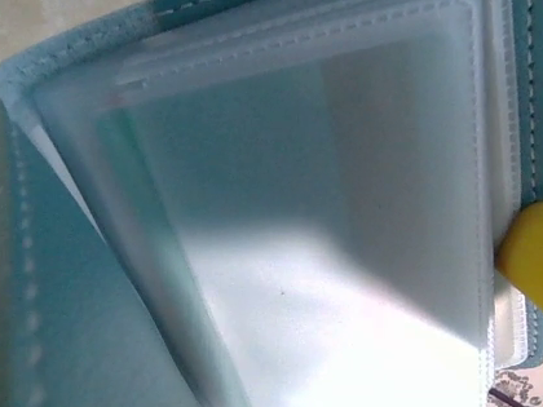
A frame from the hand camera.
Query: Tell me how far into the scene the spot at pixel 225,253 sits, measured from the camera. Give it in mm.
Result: 92 mm.
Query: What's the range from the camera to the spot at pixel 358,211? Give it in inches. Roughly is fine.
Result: 3 in.
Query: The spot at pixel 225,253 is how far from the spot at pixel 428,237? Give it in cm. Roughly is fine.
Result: 4 cm.
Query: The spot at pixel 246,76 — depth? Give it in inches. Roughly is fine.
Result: 3 in.
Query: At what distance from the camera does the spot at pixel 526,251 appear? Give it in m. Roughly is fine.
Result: 0.09 m.
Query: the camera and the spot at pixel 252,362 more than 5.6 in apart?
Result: No.
